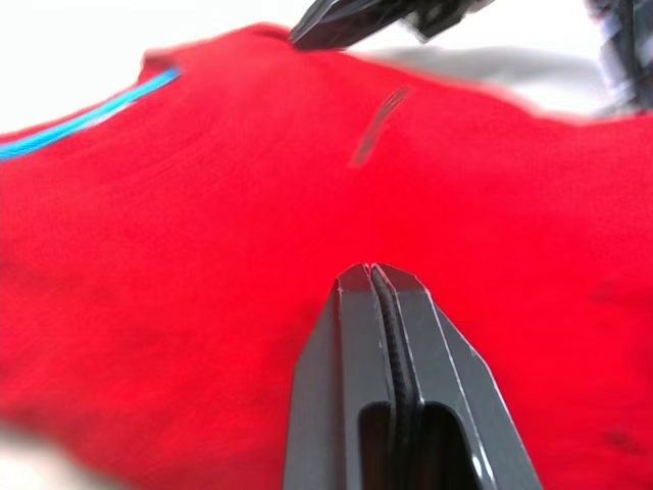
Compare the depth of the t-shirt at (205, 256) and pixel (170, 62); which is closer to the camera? The t-shirt at (205, 256).
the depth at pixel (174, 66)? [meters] Approximately 0.179 meters.
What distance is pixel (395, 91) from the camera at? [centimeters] Approximately 15.9 centimeters.
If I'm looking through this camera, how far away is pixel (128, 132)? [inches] Approximately 6.1 inches.
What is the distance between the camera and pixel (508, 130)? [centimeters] Approximately 14.0 centimeters.
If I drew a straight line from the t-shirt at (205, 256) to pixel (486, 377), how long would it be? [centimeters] Approximately 8.0 centimeters.
